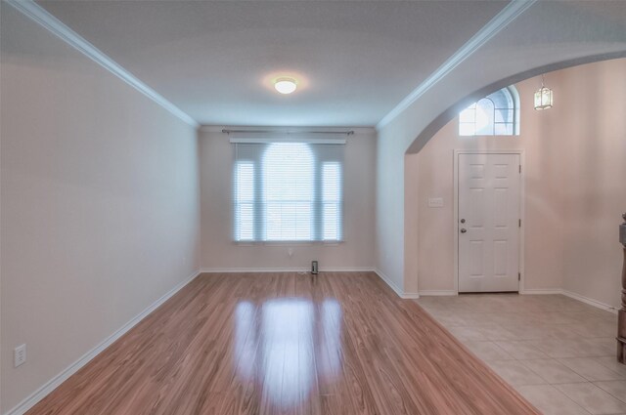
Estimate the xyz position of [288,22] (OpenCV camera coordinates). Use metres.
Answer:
(-0.18, -1.37, 1.96)

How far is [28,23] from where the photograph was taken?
1.76 m

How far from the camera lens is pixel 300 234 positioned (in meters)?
5.00

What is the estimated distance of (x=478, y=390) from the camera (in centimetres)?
189

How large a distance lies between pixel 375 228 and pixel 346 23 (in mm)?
3668

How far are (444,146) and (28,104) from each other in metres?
4.31

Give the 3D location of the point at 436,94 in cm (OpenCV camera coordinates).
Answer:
(133, -122, 284)

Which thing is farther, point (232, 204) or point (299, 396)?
point (232, 204)

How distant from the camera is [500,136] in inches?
151

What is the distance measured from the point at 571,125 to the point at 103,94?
5631 millimetres

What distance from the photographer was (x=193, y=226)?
4.61 metres

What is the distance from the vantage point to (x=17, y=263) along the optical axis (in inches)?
65.8

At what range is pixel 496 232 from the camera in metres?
3.85

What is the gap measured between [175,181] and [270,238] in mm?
1892

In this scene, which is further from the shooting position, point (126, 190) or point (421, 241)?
point (421, 241)

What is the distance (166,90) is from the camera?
3213 mm

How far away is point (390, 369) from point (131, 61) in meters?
3.58

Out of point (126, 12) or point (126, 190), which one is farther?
point (126, 190)

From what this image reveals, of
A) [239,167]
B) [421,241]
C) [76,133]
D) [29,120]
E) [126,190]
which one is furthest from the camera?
[239,167]

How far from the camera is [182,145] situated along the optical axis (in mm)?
4199

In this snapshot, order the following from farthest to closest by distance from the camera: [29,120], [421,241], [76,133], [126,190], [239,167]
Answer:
[239,167] → [421,241] → [126,190] → [76,133] → [29,120]

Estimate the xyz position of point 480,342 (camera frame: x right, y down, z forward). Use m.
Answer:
(1.61, 1.30, 2.54)

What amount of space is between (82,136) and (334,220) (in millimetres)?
3743
